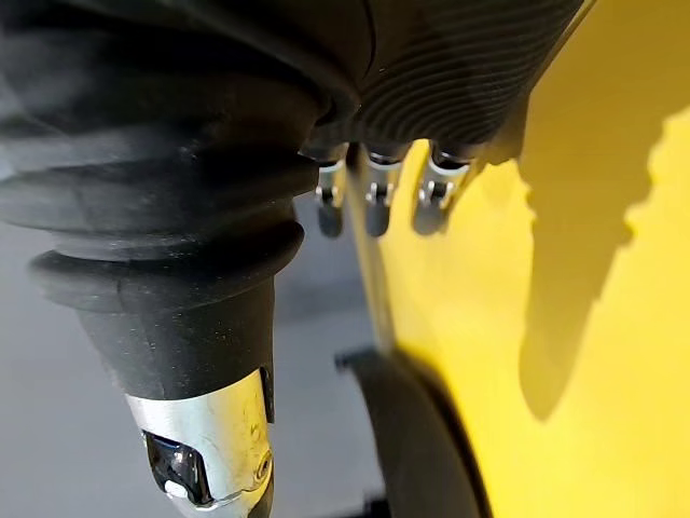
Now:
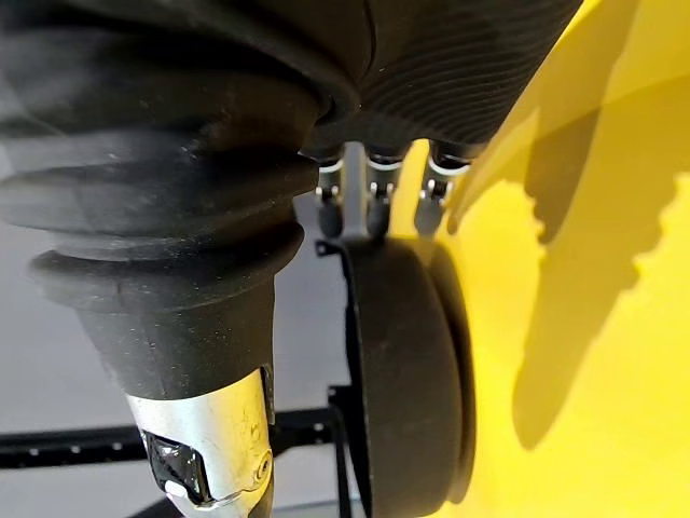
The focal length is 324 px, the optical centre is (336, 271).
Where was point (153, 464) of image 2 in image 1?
on the gripper
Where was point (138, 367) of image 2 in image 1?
on the gripper
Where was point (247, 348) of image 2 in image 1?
on the gripper
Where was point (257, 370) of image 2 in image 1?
on the gripper
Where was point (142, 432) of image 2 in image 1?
on the gripper
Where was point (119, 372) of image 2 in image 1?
on the gripper
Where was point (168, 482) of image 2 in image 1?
on the gripper
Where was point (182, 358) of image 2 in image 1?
on the gripper
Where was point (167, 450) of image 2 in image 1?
on the gripper
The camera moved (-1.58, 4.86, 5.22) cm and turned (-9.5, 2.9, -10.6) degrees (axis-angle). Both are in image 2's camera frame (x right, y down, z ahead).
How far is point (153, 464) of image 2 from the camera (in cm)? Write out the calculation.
Same point in image 1: it moves with the camera, so can't triangulate
Depth by eye ~ 8.4 cm
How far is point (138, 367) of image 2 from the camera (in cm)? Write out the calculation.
Same point in image 1: it moves with the camera, so can't triangulate
Depth by eye ~ 6.8 cm
